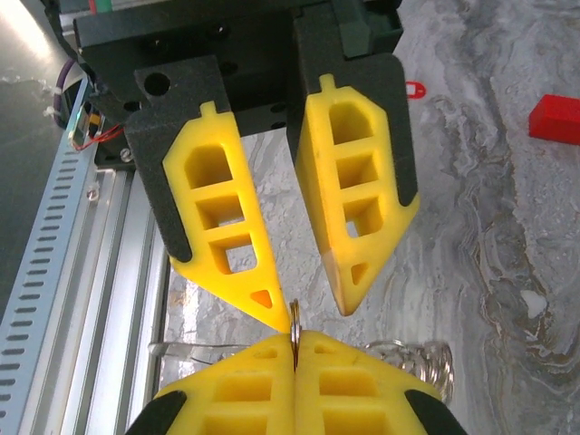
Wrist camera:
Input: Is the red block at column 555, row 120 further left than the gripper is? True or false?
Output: false
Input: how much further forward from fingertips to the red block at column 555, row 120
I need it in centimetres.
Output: 25.8 cm
